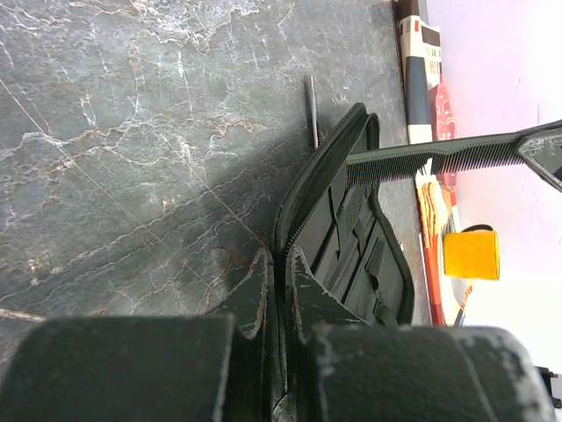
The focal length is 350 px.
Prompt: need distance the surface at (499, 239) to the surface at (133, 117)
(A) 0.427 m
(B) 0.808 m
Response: (B)

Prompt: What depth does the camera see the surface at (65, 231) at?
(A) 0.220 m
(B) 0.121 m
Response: (B)

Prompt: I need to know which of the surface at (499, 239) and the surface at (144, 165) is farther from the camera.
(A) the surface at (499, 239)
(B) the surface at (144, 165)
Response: (A)

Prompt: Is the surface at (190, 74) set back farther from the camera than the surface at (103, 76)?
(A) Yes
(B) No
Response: (A)

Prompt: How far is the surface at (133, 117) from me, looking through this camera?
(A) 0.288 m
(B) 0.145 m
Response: (B)

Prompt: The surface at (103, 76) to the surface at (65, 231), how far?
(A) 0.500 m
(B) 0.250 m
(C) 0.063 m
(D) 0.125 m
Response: (C)

